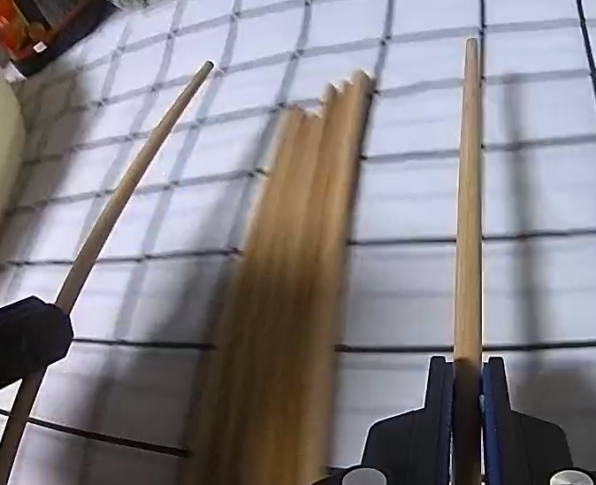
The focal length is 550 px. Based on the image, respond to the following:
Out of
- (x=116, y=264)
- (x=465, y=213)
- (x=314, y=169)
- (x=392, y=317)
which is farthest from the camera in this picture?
(x=116, y=264)

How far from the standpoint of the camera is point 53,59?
0.42 meters

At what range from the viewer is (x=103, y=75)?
0.34m

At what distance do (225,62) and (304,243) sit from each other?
0.15 m

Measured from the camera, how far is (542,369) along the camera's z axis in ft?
0.46

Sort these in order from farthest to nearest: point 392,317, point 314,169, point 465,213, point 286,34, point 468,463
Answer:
point 286,34 > point 314,169 > point 392,317 > point 465,213 > point 468,463

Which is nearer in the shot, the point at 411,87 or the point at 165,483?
the point at 165,483

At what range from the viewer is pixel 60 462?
0.19m

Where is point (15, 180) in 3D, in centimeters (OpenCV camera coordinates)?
(-18.8, -3.9, 32.0)

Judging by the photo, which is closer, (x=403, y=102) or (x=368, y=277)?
(x=368, y=277)

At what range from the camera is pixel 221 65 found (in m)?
0.29

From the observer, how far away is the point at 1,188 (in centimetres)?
30.0

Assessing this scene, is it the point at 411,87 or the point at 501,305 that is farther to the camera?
the point at 411,87

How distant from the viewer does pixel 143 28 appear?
1.111 feet

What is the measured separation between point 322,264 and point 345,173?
0.131 feet

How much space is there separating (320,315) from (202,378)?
4.9 centimetres

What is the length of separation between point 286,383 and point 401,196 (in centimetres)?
7.7

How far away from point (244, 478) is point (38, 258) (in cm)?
17.8

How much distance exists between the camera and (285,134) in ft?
0.77

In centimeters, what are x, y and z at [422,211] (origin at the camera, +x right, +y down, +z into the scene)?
(4.3, -1.1, 18.5)

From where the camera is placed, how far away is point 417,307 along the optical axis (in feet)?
0.55

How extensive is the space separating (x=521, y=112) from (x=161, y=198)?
162 millimetres

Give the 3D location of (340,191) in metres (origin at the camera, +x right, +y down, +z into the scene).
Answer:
(0.015, -0.019, 0.202)
